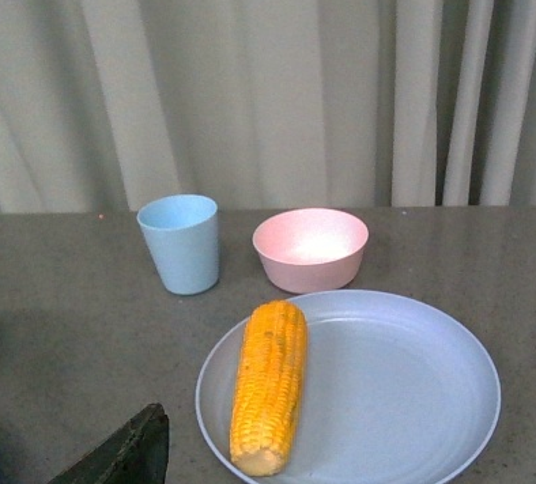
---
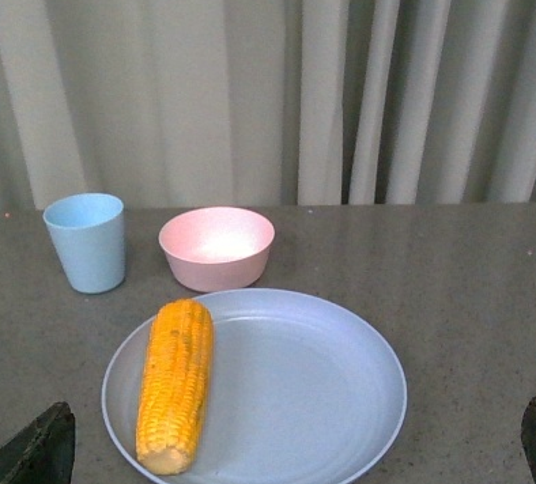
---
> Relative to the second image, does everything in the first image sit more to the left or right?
right
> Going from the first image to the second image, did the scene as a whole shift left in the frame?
yes
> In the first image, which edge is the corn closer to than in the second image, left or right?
right
